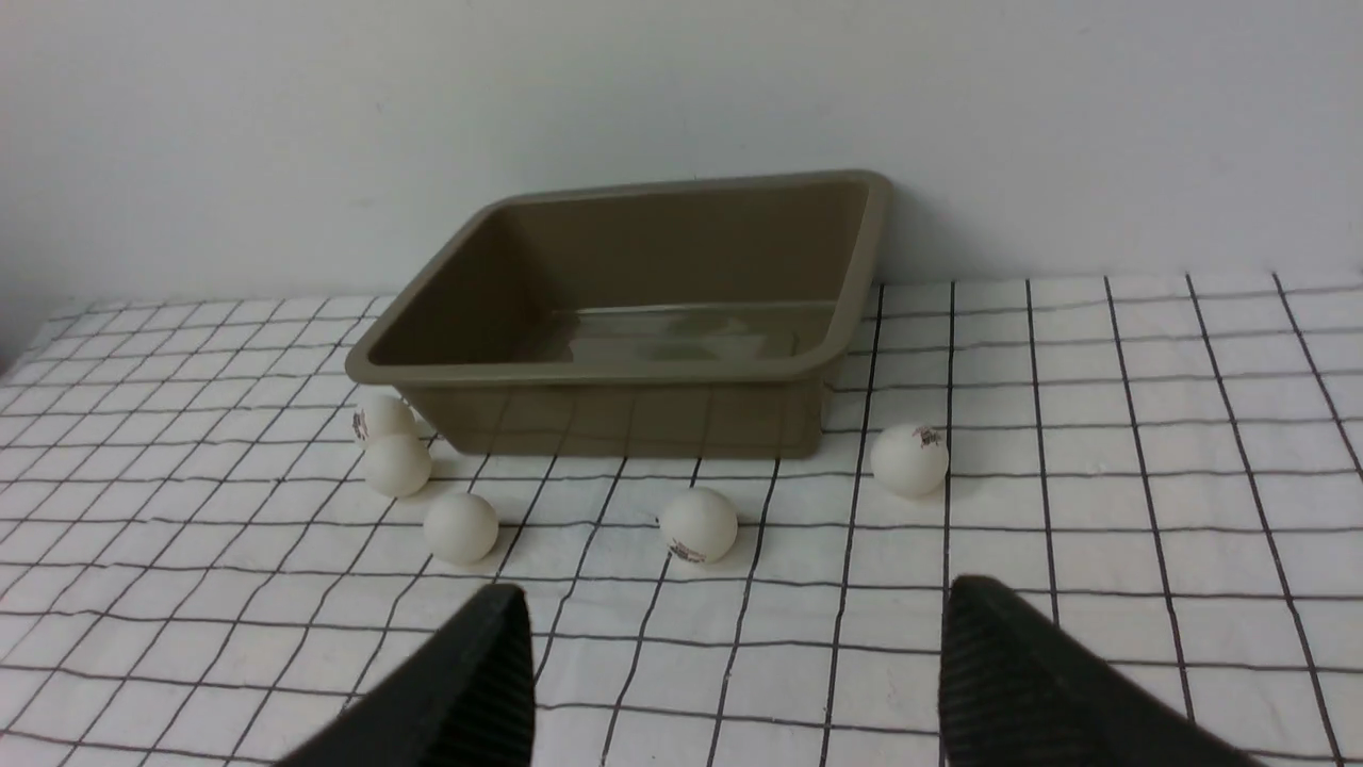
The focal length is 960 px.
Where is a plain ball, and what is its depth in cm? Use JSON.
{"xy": [910, 459], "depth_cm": 48.1}
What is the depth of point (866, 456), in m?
0.532
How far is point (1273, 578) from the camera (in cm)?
42.2
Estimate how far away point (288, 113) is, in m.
0.695
